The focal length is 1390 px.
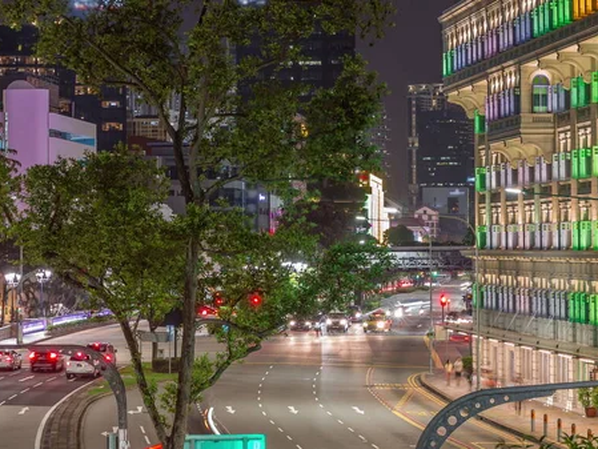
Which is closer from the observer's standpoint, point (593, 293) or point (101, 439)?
point (101, 439)

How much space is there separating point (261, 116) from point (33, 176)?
5.52m

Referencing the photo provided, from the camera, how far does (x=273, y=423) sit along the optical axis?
205 ft

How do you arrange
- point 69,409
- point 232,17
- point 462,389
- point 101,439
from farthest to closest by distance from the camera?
point 462,389
point 69,409
point 101,439
point 232,17

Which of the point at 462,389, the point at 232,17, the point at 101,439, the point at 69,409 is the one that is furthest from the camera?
the point at 462,389

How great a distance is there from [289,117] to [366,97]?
2.12 metres

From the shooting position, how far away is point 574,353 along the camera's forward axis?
6437 centimetres

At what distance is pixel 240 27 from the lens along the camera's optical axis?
30.1 m

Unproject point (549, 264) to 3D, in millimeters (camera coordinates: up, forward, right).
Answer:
(-2114, 73305, 13247)

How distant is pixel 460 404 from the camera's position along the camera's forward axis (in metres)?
15.3

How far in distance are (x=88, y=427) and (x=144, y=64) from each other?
31131mm

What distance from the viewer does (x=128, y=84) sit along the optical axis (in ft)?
104

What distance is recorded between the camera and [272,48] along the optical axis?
3075 centimetres

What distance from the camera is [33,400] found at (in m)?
71.0

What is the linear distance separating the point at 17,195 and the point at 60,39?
14.1 feet

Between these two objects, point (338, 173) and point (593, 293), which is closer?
point (338, 173)

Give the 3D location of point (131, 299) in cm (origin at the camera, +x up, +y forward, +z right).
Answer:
(-169, 3159, -380)

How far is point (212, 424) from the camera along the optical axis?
198ft

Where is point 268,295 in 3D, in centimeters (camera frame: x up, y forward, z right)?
(-165, 3258, -72)

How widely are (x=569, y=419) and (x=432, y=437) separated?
167 feet

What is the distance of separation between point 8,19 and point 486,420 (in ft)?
132

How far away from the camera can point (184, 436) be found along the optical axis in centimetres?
3164

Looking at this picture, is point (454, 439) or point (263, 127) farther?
point (454, 439)
